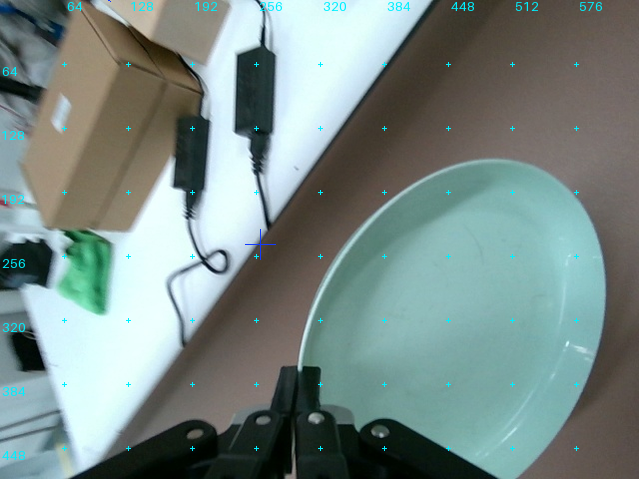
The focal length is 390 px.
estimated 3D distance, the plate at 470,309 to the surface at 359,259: 0.072 metres
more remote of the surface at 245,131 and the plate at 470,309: the surface at 245,131
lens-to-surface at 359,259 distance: 0.161 metres
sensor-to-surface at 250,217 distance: 0.500 metres
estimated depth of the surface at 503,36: 0.331 metres
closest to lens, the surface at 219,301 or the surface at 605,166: the surface at 605,166
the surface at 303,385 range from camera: 0.143 metres
